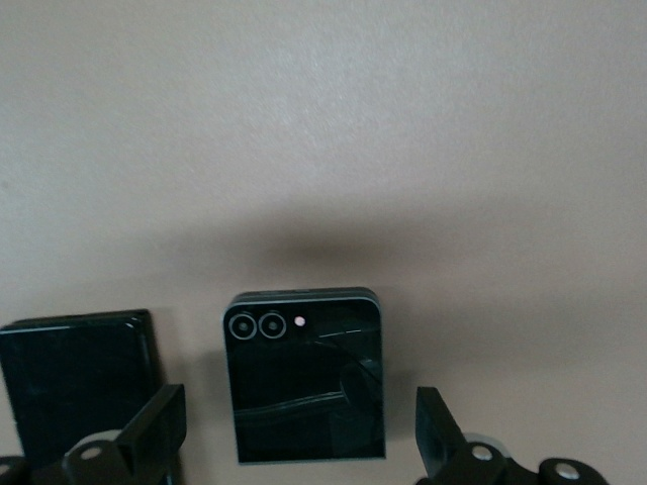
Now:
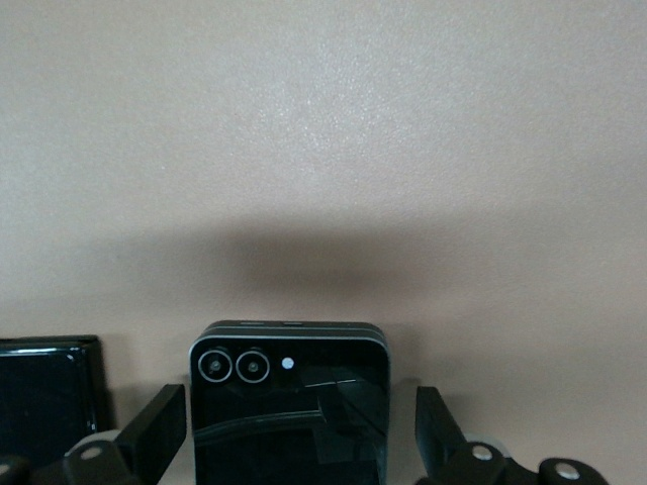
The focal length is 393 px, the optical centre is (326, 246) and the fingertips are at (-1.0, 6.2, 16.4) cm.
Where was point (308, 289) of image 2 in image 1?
[315, 263]
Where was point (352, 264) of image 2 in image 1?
[350, 240]
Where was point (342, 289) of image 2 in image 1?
[343, 261]
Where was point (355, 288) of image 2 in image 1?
[353, 260]
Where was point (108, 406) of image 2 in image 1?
[159, 363]
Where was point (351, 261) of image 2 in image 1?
[349, 238]
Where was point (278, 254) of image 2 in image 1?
[289, 235]
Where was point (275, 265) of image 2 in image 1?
[287, 244]
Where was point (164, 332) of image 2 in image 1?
[201, 304]
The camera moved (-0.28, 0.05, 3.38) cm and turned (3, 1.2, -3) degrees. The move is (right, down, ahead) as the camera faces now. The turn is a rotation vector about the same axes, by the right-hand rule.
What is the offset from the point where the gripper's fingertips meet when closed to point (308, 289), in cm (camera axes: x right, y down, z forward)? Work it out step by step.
Match in image 1: (315, 263)
Lens distortion: small
Corrected for the turn = (315, 263) rotated by (-3, -1.2, 3) degrees = (305, 283)
Disparity in y = 283 - 289 = -6 px, too small to triangulate
Estimated depth ≈ 14.7 cm
Right of the camera = (x - centre x) * depth / focal length = (308 - 326) * 14.7 / 393 = -0.7 cm
Down from the camera = (y - centre y) * depth / focal length = (289 - 246) * 14.7 / 393 = 1.6 cm
Offset = (right, down, depth) - fingertips = (-0.7, 1.6, 14.7) - (-1.0, 6.2, 16.4) = (0.3, -4.6, -1.7) cm
Between the fingers? no
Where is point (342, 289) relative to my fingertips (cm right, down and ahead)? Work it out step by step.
Match in image 1: (343, 261)
Lens distortion: small, but the point shifts too little to triangulate reliably
Estimated depth ≈ 14.7 cm
Right of the camera = (x - centre x) * depth / focal length = (342 - 326) * 14.7 / 393 = 0.6 cm
Down from the camera = (y - centre y) * depth / focal length = (289 - 246) * 14.7 / 393 = 1.6 cm
Offset = (right, down, depth) - fingertips = (0.6, 1.6, 14.7) - (-1.0, 6.2, 16.4) = (1.6, -4.6, -1.7) cm
Between the fingers? no
